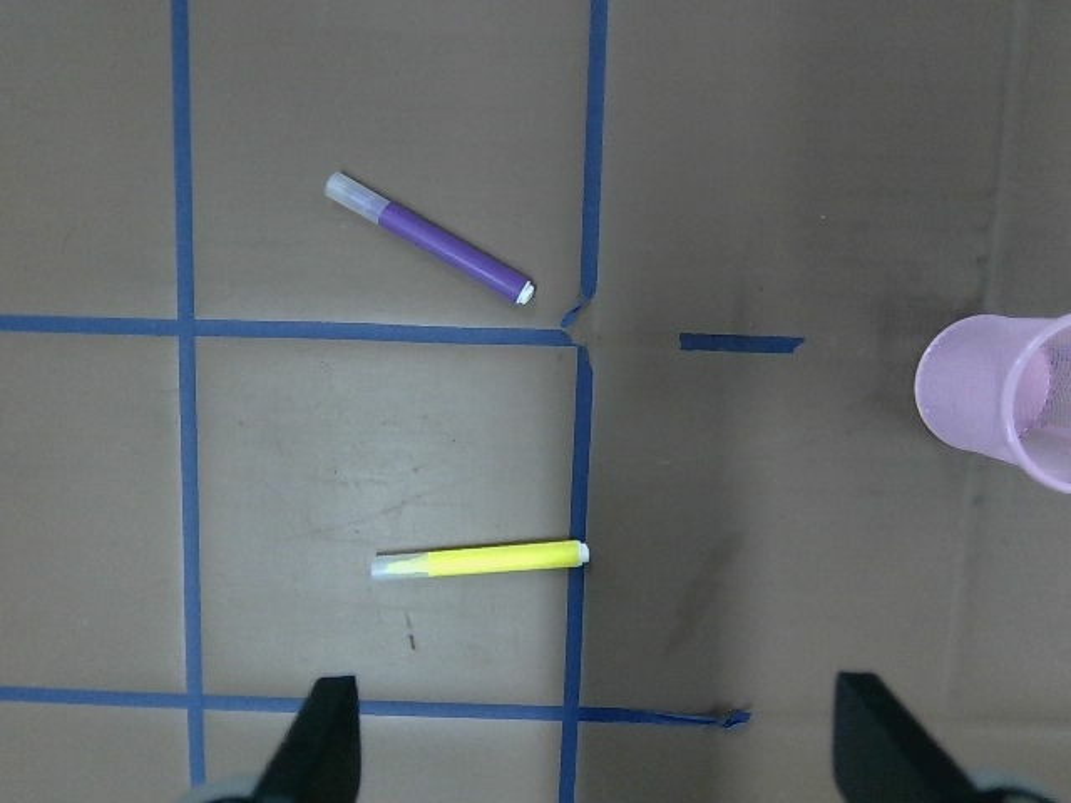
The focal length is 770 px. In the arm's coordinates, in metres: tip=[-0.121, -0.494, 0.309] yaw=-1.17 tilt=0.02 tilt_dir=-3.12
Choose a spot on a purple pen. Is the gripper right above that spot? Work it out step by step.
Purple pen: at (429, 240)
Going straight down, the gripper lands at: (564, 434)
Error right in the image ≈ -0.078 m
Error up in the image ≈ 0.117 m
Image right, in the arm's axes = (cos(yaw), sin(yaw)) = (cos(-1.17), sin(-1.17)) = (0.390, -0.921)
Image up, in the arm's axes = (-sin(yaw), cos(yaw)) = (0.921, 0.390)
Move = error right · image right + error up · image up = -0.078 · (0.390, -0.921) + 0.117 · (0.921, 0.390) = (0.077, 0.117) m
New position = tip + move = (-0.121, -0.494) + (0.077, 0.117) = (-0.044, -0.377) m
Length of the move = √(0.077² + 0.117²) = 0.140 m
Lined up (within 0.02 m)? 0.140 ≥ 0.02, so no
